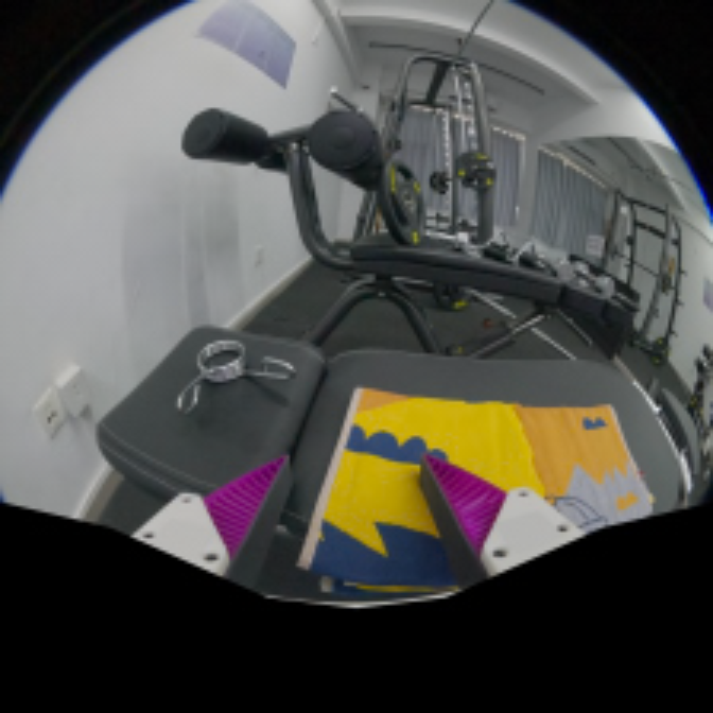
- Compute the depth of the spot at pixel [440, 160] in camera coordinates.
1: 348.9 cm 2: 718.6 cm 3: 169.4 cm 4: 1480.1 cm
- 1
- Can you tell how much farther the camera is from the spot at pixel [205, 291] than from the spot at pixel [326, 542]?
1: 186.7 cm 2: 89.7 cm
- 2
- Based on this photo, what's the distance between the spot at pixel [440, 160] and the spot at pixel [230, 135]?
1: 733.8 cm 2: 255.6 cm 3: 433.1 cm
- 3
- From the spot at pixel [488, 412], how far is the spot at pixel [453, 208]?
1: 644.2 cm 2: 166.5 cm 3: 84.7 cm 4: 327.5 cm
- 4
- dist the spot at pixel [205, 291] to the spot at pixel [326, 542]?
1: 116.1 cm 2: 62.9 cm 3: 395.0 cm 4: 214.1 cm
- 1
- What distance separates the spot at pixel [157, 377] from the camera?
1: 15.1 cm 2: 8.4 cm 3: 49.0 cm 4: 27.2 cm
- 4
